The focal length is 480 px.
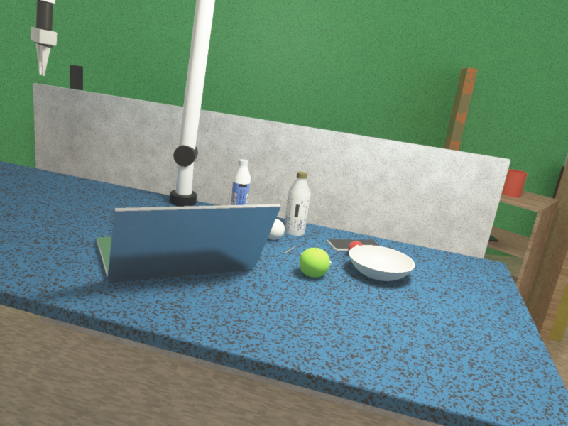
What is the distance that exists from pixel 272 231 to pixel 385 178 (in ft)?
2.035

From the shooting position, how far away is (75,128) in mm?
2010

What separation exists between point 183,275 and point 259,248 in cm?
17.8

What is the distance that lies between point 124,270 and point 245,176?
1.897 feet

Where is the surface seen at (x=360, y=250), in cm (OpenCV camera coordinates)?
(19.9, 9.9, 125.1)

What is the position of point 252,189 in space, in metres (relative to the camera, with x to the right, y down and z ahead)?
(-0.124, -0.091, 1.888)

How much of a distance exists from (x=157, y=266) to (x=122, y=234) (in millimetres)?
134

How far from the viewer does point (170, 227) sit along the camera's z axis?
0.937m

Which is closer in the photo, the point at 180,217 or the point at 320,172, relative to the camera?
the point at 180,217

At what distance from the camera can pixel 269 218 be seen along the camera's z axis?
102.1cm

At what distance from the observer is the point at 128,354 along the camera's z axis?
2190 mm

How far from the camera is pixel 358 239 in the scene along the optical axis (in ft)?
4.603

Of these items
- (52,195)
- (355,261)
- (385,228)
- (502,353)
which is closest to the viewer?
(502,353)

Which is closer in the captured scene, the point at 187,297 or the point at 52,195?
the point at 187,297

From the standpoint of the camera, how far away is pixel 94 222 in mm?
1296

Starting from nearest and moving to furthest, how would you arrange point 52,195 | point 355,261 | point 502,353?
point 502,353, point 355,261, point 52,195

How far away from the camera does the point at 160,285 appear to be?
1.012 metres

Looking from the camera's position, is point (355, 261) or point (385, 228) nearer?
point (355, 261)

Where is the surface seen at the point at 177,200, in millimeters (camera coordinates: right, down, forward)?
(-332, -39, 1503)

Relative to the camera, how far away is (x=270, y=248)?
127.6cm

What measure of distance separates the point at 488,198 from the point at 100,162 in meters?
1.535

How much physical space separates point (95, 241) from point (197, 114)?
0.494 meters

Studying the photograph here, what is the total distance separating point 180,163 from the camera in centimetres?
147.2
